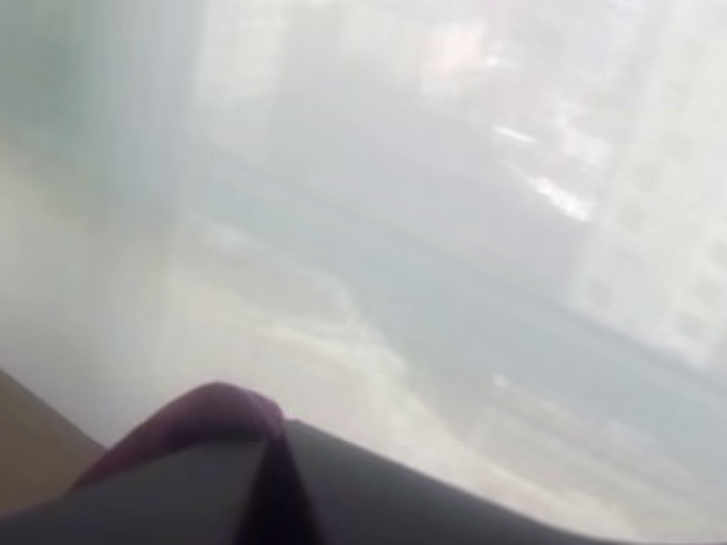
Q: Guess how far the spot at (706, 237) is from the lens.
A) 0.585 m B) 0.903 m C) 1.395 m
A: A) 0.585 m
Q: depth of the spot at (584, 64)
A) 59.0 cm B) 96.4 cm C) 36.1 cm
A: A) 59.0 cm
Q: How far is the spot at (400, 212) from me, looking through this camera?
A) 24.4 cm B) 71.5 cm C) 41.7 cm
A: B) 71.5 cm
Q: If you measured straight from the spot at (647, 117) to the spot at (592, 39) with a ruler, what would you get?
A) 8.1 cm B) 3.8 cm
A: A) 8.1 cm
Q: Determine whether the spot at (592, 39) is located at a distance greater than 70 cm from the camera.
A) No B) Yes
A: A) No
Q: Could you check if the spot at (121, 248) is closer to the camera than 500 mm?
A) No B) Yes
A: A) No
